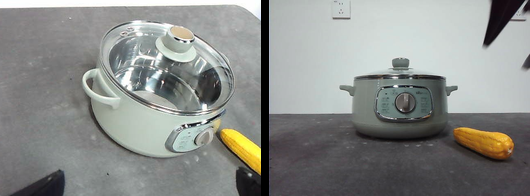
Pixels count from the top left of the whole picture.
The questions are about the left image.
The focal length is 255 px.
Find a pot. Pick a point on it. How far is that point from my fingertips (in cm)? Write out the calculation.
Where the fingertips would meet: pixel (150, 177), depth ~ 13.3 cm
Pot: pixel (136, 122), depth ~ 39.0 cm
Ahead = object depth - fingertip depth = 39.0 - 13.3 = 25.7 cm
Right of the fingertips ~ -2.2 cm
Down from the fingertips ~ -3.1 cm
Straight-line distance = sqrt(ahead**2 + right**2 + down**2) = sqrt(25.7**2 + (-2.2)**2 + (-3.1)**2) = 26.0 cm
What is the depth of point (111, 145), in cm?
47.0
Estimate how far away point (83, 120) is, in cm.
48.9
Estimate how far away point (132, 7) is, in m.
0.83
